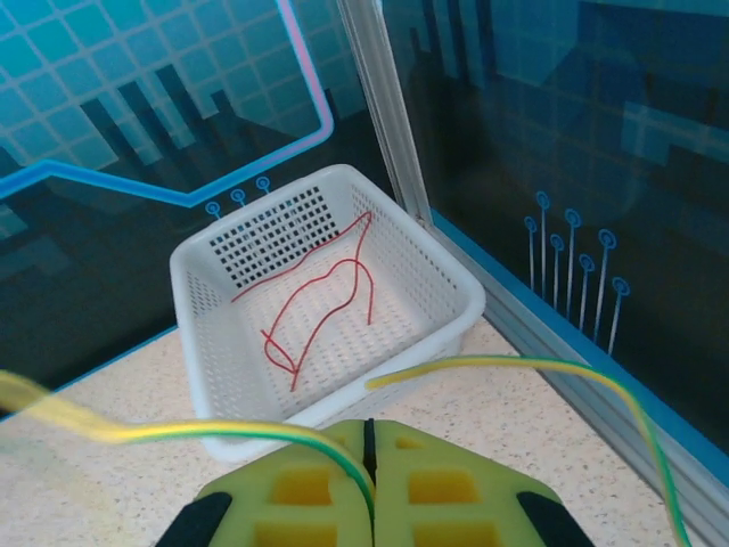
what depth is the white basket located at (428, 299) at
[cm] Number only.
46.9
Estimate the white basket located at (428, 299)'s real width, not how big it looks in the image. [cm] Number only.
26.3
